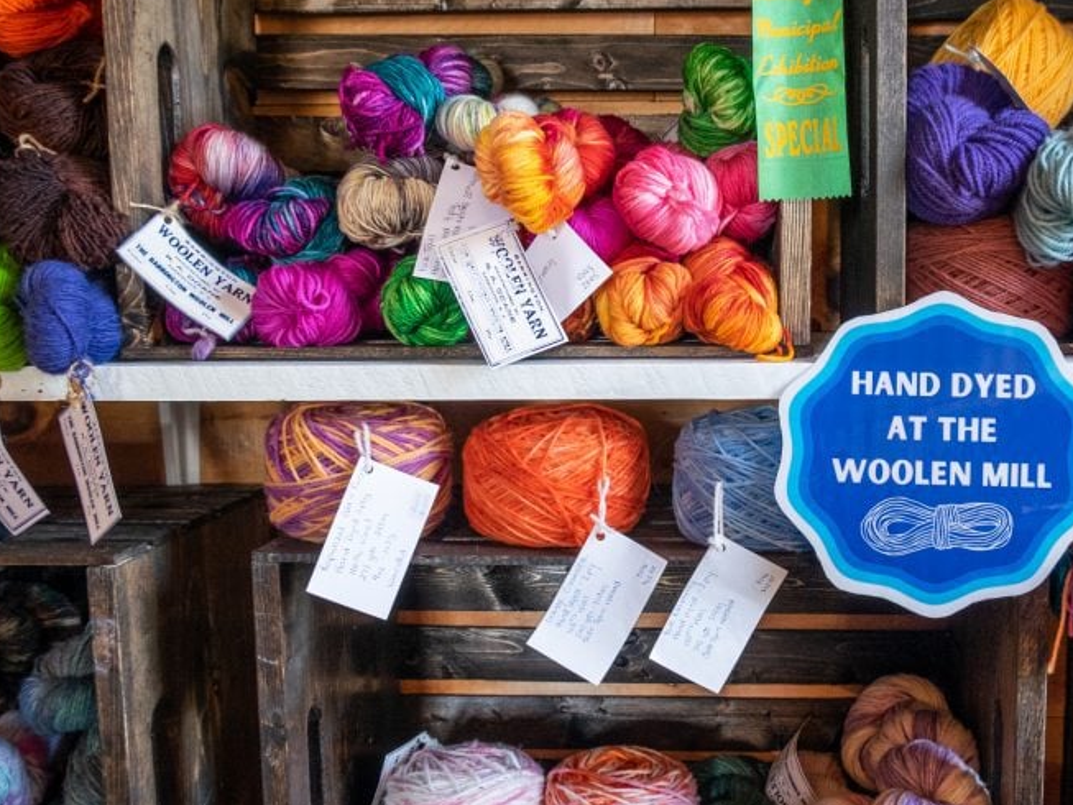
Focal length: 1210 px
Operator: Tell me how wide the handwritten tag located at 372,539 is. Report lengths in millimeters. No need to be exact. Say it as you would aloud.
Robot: fifty-six millimetres
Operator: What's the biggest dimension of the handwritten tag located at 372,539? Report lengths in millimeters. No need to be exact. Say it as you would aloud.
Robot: ninety-three millimetres
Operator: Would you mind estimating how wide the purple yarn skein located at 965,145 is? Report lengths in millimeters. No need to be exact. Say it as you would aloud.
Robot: ninety-eight millimetres
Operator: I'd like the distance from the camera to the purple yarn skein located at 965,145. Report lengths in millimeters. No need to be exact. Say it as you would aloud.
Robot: seven hundred forty millimetres
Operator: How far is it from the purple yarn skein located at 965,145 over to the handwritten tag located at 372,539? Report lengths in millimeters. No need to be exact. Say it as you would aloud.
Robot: four hundred forty-nine millimetres
